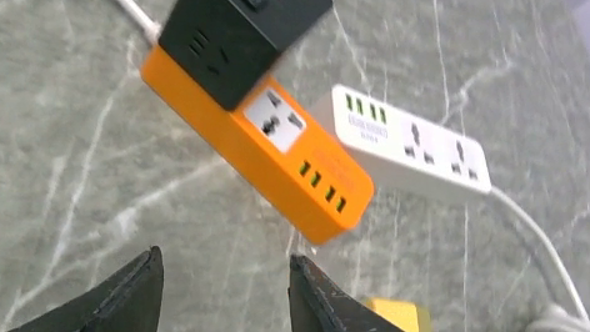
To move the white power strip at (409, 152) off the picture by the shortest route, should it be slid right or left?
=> right
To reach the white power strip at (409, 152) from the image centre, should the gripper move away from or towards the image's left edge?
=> away from
